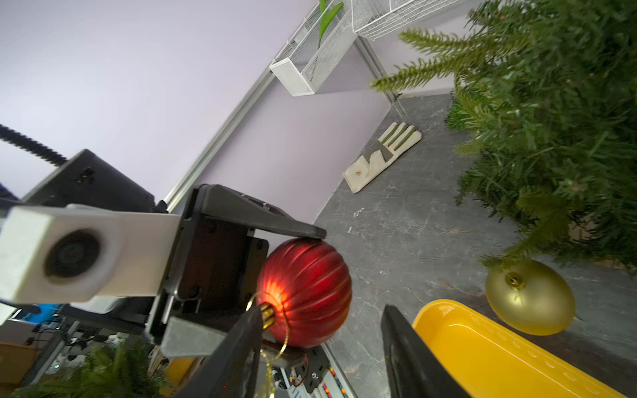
The real width of the red ornament near [307, 293] is roughly 50 millimeters.
The nearer to the camera, of the red ornament near [307, 293] and the matte gold ornament near [530, 299], is the red ornament.
